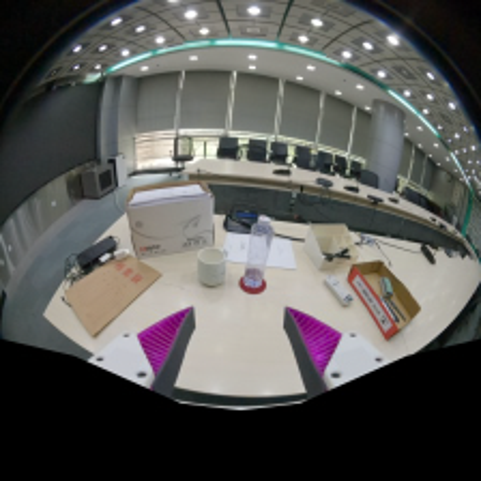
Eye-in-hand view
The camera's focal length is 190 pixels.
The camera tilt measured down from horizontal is 33°.
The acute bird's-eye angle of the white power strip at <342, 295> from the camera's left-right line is 68°.
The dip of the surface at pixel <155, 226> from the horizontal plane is 88°.
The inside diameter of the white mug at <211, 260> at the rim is 8 centimetres.
